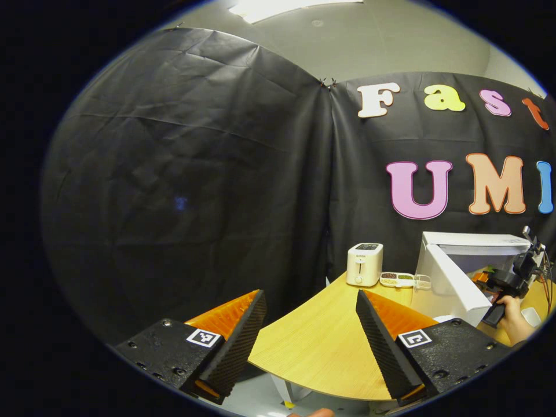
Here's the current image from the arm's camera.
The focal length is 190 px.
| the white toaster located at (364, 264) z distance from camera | 58 centimeters |
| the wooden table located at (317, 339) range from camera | 30 centimeters |
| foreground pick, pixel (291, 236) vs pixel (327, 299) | pixel (327, 299) |
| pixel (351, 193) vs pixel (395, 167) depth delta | 16 centimeters |
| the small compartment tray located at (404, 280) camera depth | 54 centimeters |
